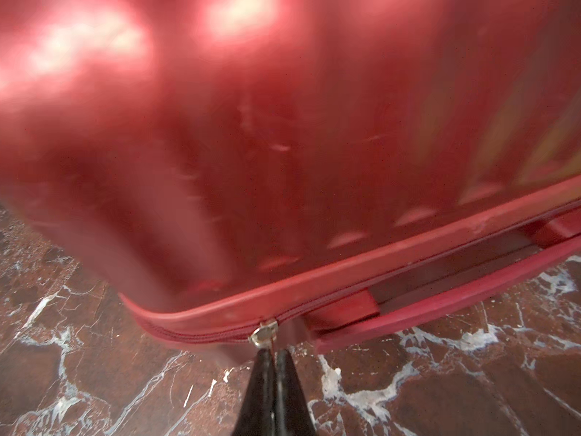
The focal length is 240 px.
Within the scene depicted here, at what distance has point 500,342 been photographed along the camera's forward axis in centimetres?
22.3

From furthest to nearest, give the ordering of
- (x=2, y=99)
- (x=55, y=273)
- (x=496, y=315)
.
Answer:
(x=55, y=273)
(x=496, y=315)
(x=2, y=99)

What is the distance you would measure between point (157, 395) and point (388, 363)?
20.6 centimetres

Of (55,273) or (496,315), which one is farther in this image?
(55,273)

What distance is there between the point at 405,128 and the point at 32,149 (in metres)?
0.08

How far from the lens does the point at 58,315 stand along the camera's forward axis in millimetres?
256

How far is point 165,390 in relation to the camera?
212 mm

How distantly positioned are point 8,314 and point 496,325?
0.51 meters

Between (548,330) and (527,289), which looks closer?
(548,330)

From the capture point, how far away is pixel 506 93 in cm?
6.6

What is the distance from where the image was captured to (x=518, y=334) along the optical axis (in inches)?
8.91

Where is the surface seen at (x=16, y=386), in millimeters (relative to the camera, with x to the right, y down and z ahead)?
(-269, 154, 219)

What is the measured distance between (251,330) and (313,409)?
14.4 cm

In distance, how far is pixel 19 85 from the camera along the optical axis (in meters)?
0.04

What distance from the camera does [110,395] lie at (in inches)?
8.32

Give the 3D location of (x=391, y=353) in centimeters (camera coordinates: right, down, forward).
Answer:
(8.7, 11.1, 22.2)

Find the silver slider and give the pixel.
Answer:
(263, 334)

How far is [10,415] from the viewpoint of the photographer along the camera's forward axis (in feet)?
0.68
